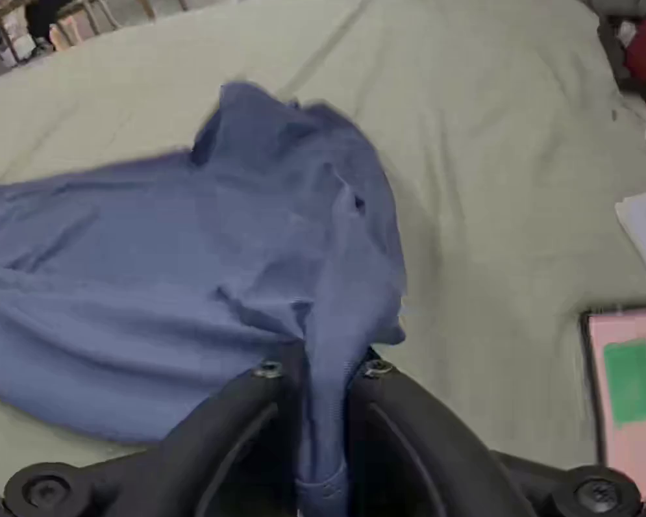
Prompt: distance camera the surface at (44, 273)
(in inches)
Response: Around 11.4 inches

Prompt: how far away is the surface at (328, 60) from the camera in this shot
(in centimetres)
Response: Around 50.4 centimetres

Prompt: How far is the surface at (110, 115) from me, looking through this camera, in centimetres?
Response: Around 51.6 centimetres

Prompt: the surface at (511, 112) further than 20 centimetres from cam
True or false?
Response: True

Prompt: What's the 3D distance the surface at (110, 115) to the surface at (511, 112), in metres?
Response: Around 0.601 metres

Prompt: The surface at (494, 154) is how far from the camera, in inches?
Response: Around 13.2 inches

